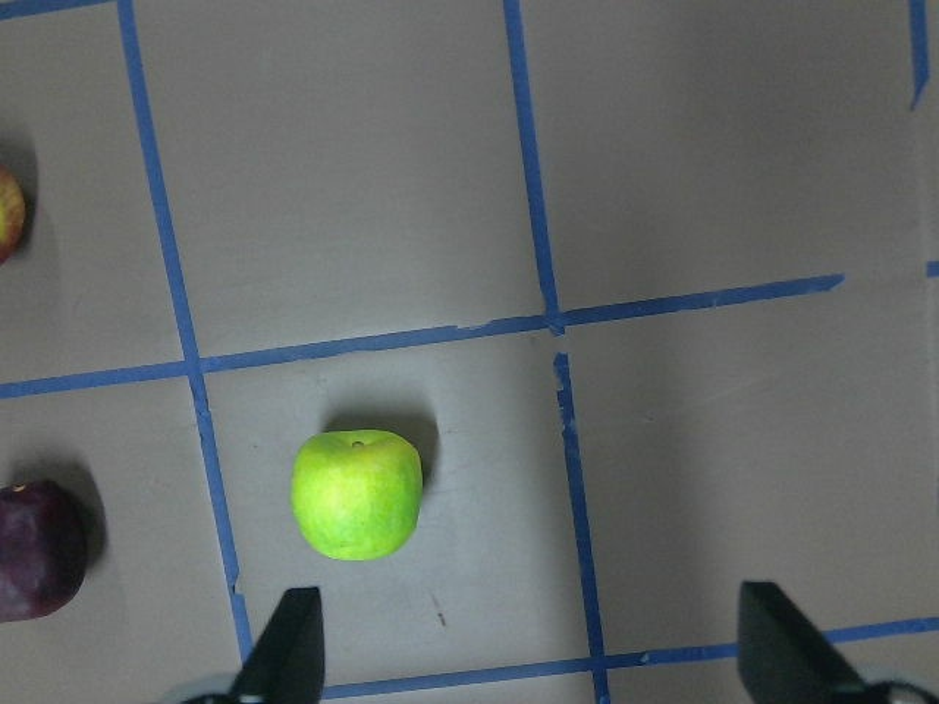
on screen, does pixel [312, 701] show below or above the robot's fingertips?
below
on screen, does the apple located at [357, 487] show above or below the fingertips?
above
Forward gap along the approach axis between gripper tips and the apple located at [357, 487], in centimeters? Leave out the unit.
21.5
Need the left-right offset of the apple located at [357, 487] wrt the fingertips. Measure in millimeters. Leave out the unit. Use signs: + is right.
-79
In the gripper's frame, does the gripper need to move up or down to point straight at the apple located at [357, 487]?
down
